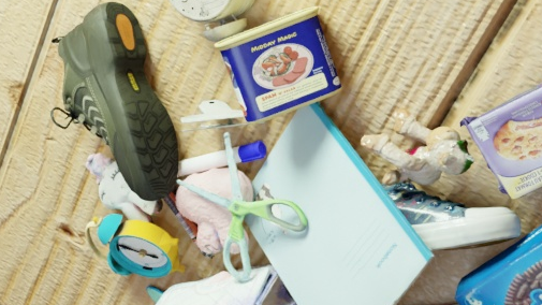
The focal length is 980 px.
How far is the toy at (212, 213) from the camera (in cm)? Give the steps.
Edges: (242, 170), (196, 245)
Actual size parallel to the image plane ≈ 10.4 cm
Apparent size = √((242 - 196)² + (245 - 170)²) = 88 px
Distance = focal length · actual size / apparent size = 980 · 10.4 / 88 = 115.8 cm
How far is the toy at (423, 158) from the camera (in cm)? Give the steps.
Edges: (395, 114), (467, 170)
Actual size parallel to the image plane ≈ 9.4 cm
Apparent size = √((467 - 395)² + (170 - 114)²) = 91 px
Distance = focal length · actual size / apparent size = 980 · 9.4 / 91 = 101.2 cm
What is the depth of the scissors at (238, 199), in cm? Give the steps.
Edges: (224, 138), (308, 226)
Actual size parallel to the image plane ≈ 13.8 cm
Apparent size = √((308 - 224)² + (226 - 138)²) = 122 px
Distance = focal length · actual size / apparent size = 980 · 13.8 / 122 = 110.9 cm
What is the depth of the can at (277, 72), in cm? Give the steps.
Edges: (232, 82), (329, 48)
Actual size parallel to the image plane ≈ 11.1 cm
Apparent size = √((329 - 232)² + (82 - 48)²) = 103 px
Distance = focal length · actual size / apparent size = 980 · 11.1 / 103 = 105.6 cm
